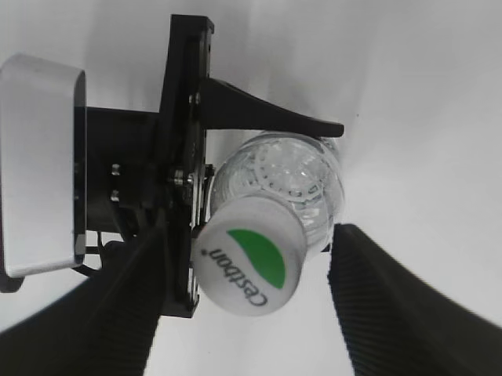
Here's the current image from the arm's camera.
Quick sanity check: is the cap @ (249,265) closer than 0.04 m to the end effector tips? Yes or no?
yes
